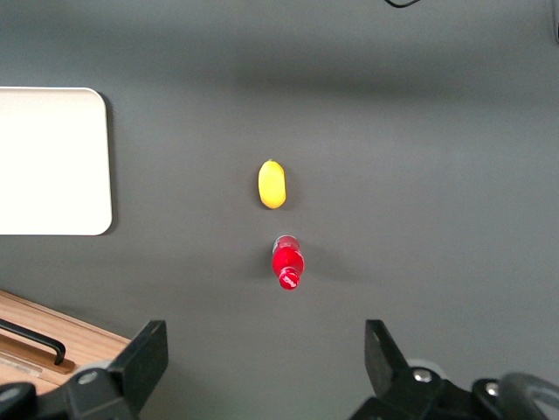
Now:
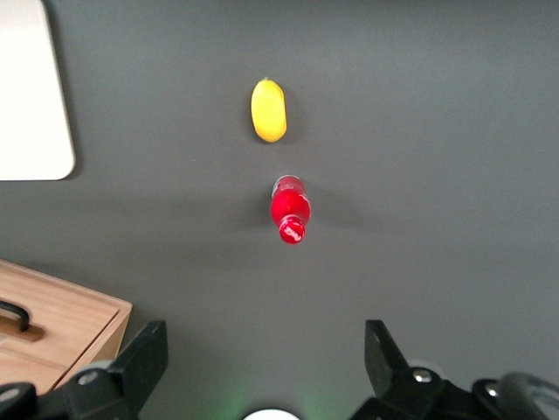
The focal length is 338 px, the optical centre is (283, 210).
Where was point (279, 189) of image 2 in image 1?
[279, 246]
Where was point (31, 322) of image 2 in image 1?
[65, 356]
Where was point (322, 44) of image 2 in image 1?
[314, 135]
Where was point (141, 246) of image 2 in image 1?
[160, 293]
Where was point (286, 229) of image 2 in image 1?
[284, 278]
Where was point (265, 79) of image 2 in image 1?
[269, 160]
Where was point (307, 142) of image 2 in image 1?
[302, 208]
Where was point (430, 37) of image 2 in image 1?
[396, 131]
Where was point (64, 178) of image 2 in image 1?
[101, 233]
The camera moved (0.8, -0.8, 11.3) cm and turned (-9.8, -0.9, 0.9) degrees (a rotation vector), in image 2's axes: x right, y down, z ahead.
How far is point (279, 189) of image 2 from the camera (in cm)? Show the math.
Same point in image 1: (279, 246)
Lens distortion: small
Corrected for the turn = (279, 246) rotated by (9.8, 0.9, -0.9) degrees = (284, 188)
Shift in x = 284 − 279 = 5 px, too small to triangulate
Depth by eye ≈ 44.9 cm
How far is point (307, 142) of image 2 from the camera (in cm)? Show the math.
Same point in image 1: (302, 208)
Lens distortion: small
Corrected for the turn = (302, 208) rotated by (9.8, 0.9, -0.9) degrees = (307, 149)
Shift in y = 149 − 142 = 7 px, too small to triangulate
Depth by eye ≈ 50.6 cm
